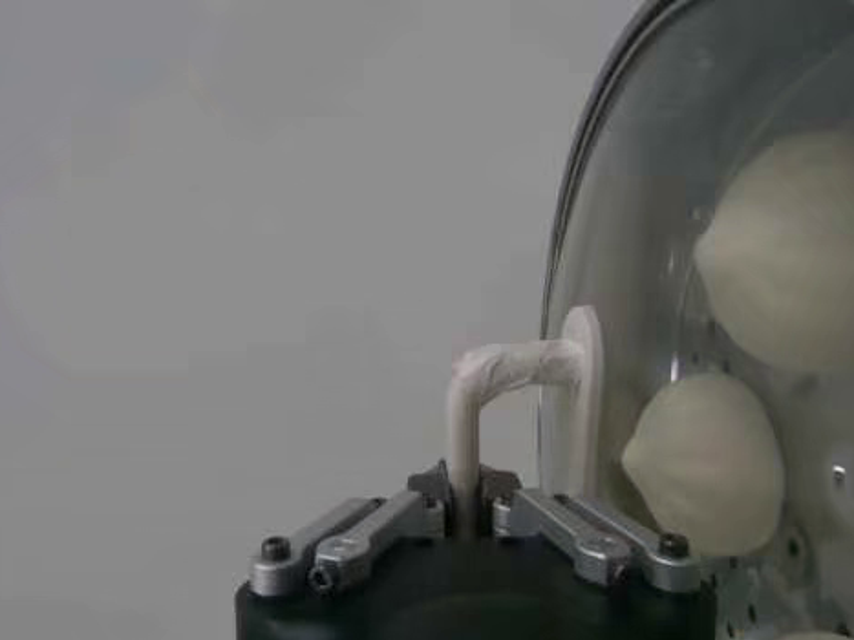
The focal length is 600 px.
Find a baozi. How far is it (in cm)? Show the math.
Pixel: (701, 459)
Edge pixels: (649, 506), (772, 430)
Span in pixels = sqrt((772 - 649)**2 + (506 - 430)**2) = 145 px
Real span ~ 5.7 cm
Distance = focal length * real span / span in pixels = 600 * 5.7 / 145 = 23.6 cm
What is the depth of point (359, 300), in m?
0.46
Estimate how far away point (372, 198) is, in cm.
45.0
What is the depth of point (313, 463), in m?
0.48
